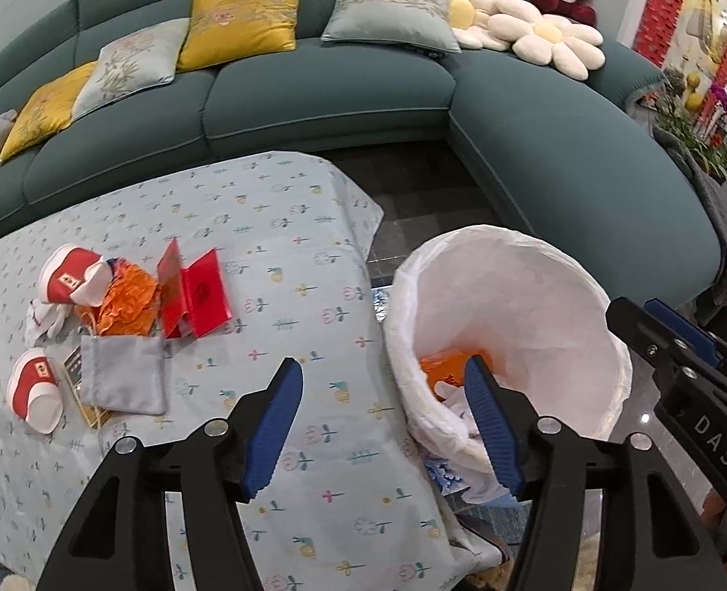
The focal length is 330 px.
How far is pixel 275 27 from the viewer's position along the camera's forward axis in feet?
2.467

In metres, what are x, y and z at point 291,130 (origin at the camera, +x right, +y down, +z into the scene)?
(-0.193, -0.424, 0.772)

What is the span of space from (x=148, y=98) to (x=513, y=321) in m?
1.053

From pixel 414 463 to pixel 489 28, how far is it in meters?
1.441

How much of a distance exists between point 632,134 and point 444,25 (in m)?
0.673

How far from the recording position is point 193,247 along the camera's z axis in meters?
0.346

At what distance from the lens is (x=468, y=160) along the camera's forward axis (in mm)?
814

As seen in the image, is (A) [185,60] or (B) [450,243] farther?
(A) [185,60]

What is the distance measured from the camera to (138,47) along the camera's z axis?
666 mm

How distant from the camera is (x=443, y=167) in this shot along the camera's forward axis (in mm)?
1126

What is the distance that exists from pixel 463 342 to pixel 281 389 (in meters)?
0.398

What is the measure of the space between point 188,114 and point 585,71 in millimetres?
1363

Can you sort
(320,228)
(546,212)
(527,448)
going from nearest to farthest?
1. (527,448)
2. (320,228)
3. (546,212)

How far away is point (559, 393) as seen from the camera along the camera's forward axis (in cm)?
33.9

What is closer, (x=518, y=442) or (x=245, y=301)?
(x=518, y=442)

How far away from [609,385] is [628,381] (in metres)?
0.021

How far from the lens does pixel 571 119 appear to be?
62.8cm

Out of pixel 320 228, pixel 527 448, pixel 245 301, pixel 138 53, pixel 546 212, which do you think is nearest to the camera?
pixel 527 448

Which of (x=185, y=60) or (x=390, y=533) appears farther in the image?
(x=185, y=60)

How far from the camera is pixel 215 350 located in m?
0.283

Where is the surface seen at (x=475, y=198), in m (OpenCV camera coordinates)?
(0.377, -0.325, 1.047)

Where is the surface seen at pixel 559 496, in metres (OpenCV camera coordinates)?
(0.040, 0.043, 0.051)

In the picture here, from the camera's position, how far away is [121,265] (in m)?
0.273
